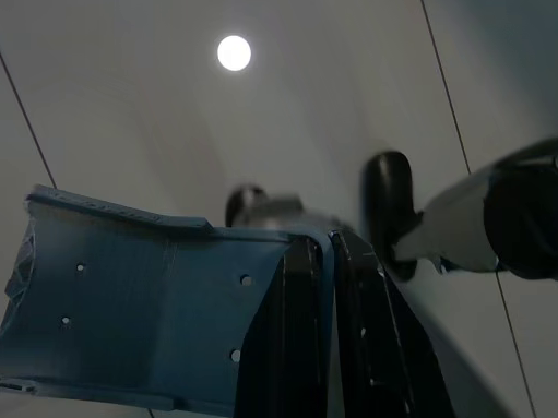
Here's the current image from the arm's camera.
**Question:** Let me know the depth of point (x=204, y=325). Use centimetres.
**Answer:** about 12.3 centimetres

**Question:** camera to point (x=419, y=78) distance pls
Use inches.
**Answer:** about 26.2 inches

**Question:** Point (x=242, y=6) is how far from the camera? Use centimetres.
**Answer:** about 60.3 centimetres

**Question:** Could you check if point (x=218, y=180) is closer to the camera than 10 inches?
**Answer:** nope

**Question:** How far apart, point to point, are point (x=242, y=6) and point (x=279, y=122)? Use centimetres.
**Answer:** about 16.8 centimetres

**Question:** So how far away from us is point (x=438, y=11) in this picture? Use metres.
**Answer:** about 0.677 metres

